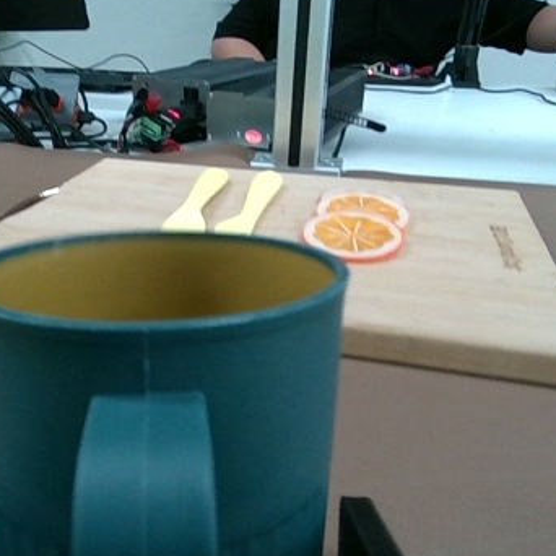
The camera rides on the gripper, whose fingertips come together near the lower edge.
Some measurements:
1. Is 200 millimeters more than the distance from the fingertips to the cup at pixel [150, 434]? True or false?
True
